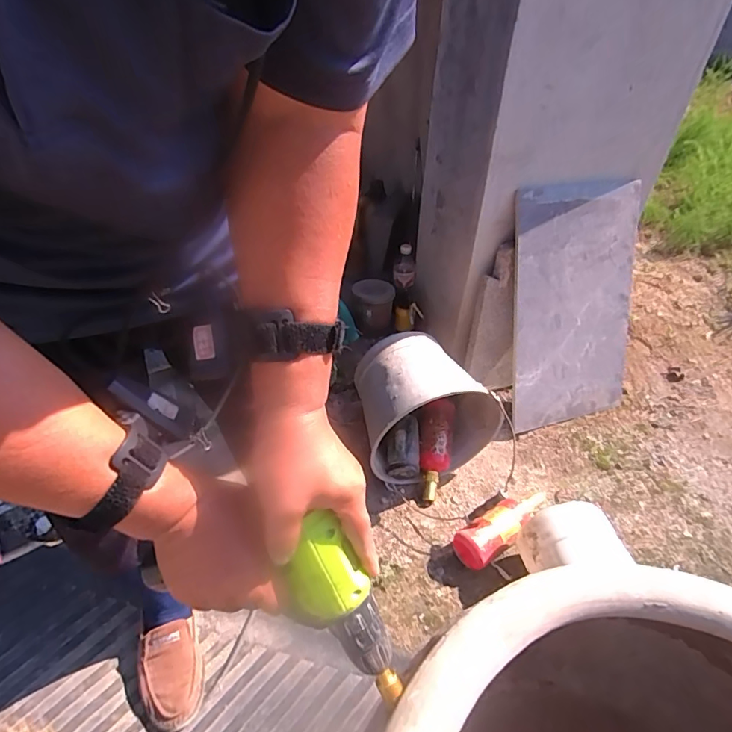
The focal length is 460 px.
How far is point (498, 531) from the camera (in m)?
0.931
